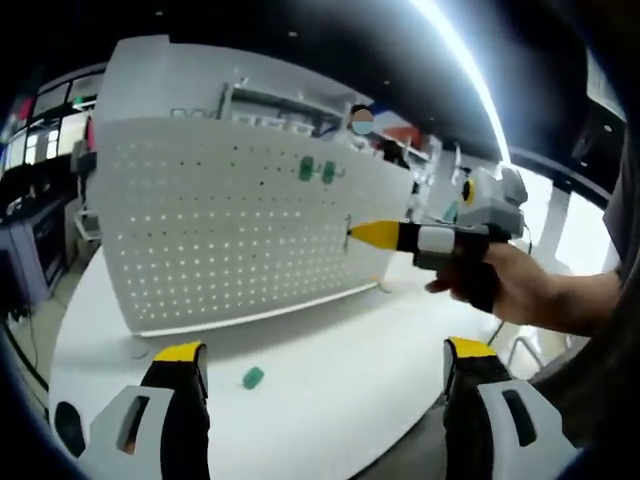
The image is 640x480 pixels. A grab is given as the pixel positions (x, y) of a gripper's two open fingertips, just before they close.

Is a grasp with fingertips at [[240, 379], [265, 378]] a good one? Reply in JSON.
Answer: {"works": false, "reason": "slips"}

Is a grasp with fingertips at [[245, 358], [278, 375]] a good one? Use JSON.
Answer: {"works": false, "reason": "slips"}

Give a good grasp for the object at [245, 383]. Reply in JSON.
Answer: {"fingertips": [[242, 372], [263, 385]]}

